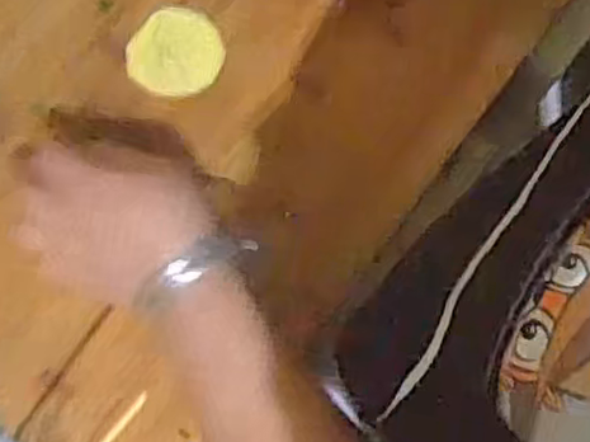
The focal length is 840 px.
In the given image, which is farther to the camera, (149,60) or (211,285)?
(149,60)

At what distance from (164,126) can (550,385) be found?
350mm

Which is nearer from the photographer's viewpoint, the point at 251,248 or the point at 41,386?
the point at 251,248

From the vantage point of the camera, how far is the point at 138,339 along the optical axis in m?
0.497

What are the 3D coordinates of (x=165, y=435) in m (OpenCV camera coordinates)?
(-0.074, 0.120, 0.494)

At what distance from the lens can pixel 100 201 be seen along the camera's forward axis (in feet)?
1.418

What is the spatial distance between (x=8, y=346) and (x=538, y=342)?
1.165ft

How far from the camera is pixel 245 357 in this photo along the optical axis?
0.410 meters

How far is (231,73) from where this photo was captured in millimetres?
533

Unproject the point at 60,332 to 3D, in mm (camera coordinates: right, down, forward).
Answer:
(-137, 64, 500)

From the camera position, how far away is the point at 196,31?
0.536 m

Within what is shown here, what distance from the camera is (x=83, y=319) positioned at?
1.637ft

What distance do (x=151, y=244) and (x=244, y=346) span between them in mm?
68

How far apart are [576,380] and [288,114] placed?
33.7 cm

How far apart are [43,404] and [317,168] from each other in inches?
8.33

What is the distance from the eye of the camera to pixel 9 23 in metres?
0.533

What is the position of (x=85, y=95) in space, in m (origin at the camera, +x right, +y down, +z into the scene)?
(-0.134, -0.080, 0.531)

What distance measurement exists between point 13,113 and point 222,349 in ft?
0.721

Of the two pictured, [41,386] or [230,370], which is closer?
[230,370]

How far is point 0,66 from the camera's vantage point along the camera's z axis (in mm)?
528

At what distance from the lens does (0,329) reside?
497 mm
